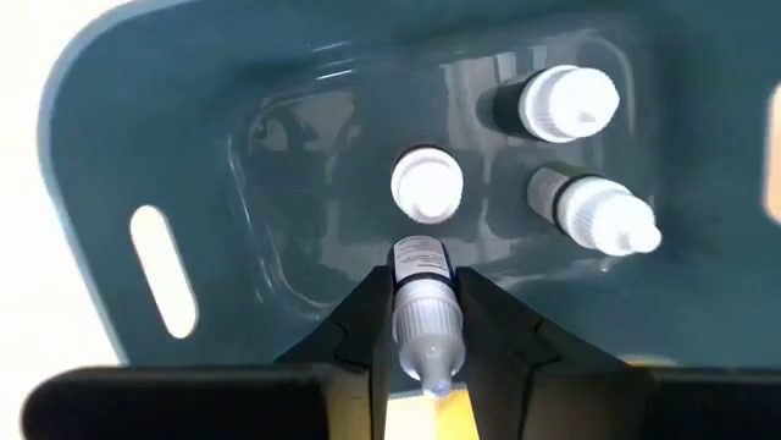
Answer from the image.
Operator: To drag the small white-capped bottle at pixel x=427, y=311 away from the small white bottle at pixel x=587, y=203, should I pull it leftward in the picture?
Robot: yes
Operator: For a loop over y counting up from 0 in top-left-origin pixel coordinates, which is reached first, the small white-capped bottle at pixel x=427, y=311 or the small white bottle at pixel x=587, y=203?
Robot: the small white bottle
Operator: Slicing the image top to bottom at a point between the small white bottle at pixel x=587, y=203 and the small white-capped bottle at pixel x=427, y=311, would the small white bottle at pixel x=587, y=203 be in the right or left half?
Robot: right
